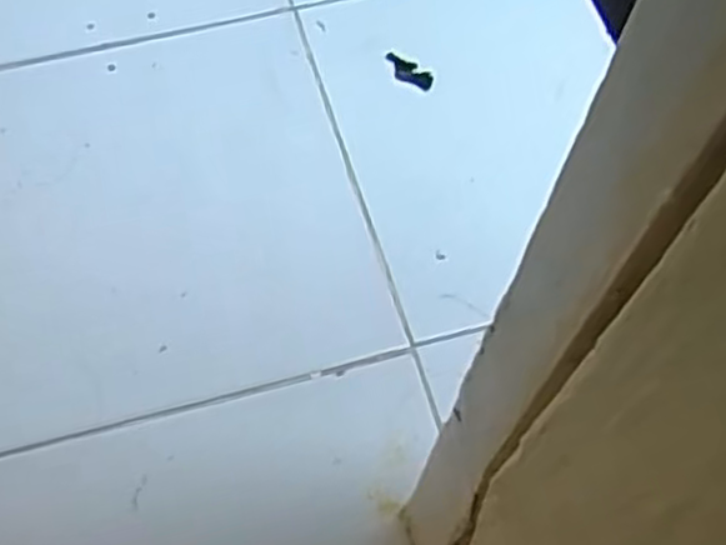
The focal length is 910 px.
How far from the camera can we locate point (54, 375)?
56.9 cm

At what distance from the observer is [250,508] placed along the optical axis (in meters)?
0.538

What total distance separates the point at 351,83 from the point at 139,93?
15.9 cm

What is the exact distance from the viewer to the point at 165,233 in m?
0.618

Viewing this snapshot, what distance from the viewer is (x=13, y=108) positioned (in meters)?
0.659

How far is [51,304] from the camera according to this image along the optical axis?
59.1 cm

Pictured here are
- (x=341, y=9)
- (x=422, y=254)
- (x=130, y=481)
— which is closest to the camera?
(x=130, y=481)

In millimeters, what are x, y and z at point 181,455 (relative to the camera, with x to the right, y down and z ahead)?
(-110, 111, 547)

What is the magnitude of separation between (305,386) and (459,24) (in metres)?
0.310

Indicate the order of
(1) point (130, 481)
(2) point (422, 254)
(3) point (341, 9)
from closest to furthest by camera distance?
(1) point (130, 481), (2) point (422, 254), (3) point (341, 9)

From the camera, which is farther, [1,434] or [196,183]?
[196,183]

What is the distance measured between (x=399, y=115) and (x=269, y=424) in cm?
25.8

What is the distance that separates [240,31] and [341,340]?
0.838 ft

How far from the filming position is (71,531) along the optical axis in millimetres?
523

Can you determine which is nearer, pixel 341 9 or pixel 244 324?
pixel 244 324

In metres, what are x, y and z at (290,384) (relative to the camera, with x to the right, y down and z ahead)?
(-0.046, 0.070, 0.573)

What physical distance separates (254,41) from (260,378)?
10.08 inches

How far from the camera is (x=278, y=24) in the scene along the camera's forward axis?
68.1 cm

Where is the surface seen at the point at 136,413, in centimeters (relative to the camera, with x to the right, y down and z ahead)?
(-14.0, 8.7, 55.9)

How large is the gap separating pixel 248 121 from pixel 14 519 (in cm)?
30.6

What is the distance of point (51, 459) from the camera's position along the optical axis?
544 mm

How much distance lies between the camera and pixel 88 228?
61.8 centimetres
